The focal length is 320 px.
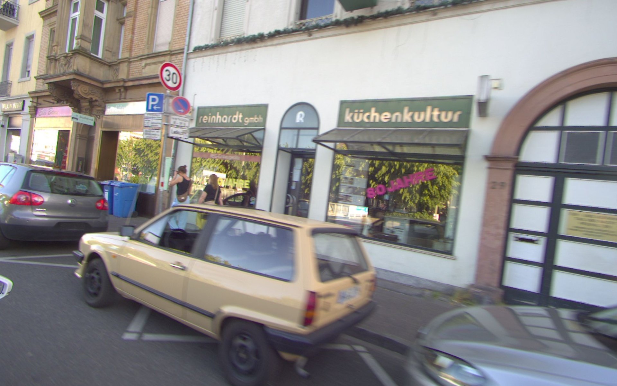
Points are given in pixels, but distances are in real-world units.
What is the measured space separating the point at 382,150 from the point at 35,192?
21.7 feet

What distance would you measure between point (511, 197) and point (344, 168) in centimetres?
325

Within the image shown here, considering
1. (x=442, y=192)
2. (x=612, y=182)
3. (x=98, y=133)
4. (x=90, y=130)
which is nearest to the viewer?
(x=612, y=182)

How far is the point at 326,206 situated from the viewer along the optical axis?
718 centimetres

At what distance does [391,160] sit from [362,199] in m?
2.63

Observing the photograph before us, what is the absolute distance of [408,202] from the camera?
11724 millimetres

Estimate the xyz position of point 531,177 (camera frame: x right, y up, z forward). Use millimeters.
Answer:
(3805, 408, 5451)

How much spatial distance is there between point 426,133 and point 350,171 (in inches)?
76.9

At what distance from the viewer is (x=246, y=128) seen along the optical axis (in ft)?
27.1

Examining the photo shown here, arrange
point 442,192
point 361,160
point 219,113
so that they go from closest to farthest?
1. point 361,160
2. point 219,113
3. point 442,192

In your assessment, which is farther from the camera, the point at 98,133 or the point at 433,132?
the point at 98,133

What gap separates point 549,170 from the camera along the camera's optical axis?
17.2 feet

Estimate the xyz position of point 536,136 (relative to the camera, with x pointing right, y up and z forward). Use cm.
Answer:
(388, 108, 544)

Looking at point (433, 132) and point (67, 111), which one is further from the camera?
point (67, 111)

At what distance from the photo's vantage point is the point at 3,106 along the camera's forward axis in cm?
1746

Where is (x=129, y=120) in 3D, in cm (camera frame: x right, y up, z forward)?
(-634, 276, 1117)

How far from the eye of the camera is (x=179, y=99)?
23.4ft

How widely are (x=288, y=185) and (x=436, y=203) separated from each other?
5.85 metres

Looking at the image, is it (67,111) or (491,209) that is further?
(67,111)

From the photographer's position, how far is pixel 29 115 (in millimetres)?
15862

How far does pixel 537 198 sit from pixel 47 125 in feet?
61.5

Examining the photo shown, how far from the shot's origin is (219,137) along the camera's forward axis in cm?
758

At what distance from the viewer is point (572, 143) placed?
16.9 feet
